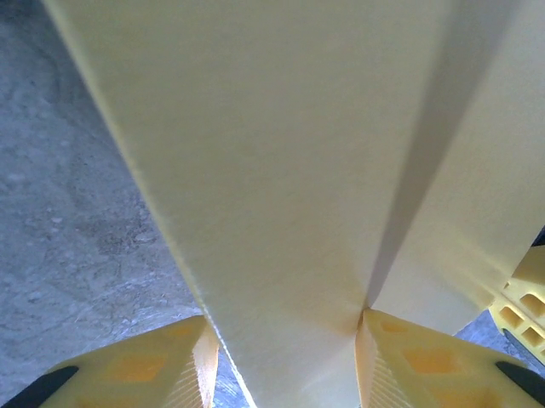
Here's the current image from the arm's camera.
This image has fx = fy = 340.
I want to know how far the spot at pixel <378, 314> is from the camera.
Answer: Somewhere near 3.3 inches.
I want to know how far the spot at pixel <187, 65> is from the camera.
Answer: Somewhere near 2.0 inches.
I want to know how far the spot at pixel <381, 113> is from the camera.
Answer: Somewhere near 2.7 inches.
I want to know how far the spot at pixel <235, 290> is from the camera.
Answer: Somewhere near 2.9 inches.
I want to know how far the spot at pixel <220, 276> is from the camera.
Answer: Somewhere near 2.8 inches.
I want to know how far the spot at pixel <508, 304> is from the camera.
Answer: Somewhere near 6.9 inches.
